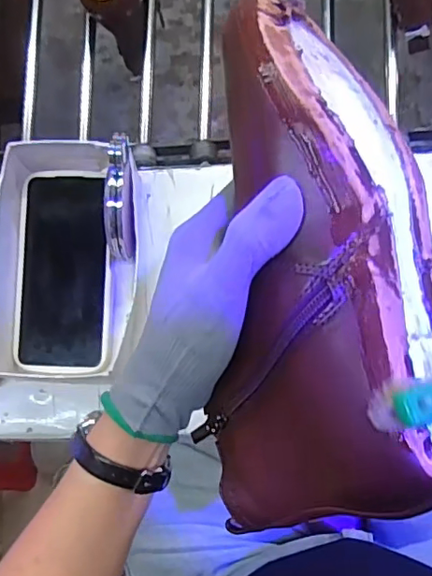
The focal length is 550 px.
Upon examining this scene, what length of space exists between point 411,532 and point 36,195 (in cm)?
46.0

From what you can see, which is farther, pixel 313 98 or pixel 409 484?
pixel 313 98

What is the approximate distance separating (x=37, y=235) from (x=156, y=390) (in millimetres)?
273

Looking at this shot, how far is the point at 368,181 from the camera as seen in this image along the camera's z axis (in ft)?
0.80

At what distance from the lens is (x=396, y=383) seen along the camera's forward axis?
0.681ft

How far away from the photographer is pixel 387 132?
0.902 feet

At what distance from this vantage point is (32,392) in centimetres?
45.5

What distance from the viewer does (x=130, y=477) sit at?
265 millimetres

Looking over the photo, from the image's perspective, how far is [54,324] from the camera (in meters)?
0.46

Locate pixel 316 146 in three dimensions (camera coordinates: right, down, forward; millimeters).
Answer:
(40, -55, 235)

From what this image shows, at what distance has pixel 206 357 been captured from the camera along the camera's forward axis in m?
0.25

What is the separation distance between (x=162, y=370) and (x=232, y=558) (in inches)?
12.05

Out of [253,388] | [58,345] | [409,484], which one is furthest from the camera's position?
[58,345]

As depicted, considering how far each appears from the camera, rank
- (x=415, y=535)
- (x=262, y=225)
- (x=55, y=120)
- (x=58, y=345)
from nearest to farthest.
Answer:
(x=262, y=225) < (x=58, y=345) < (x=415, y=535) < (x=55, y=120)

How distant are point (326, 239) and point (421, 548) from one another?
1.296ft

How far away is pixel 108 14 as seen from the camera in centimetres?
57.2

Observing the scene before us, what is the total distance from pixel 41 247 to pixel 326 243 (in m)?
0.31

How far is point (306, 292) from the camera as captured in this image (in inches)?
9.16

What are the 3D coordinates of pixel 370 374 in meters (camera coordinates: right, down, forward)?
(0.060, 0.034, 0.210)

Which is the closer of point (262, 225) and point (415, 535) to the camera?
point (262, 225)

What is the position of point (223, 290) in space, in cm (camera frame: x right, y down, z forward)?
(0.3, 0.3, 23.9)

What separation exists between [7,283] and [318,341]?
30.8 cm

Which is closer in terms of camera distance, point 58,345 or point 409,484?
point 409,484
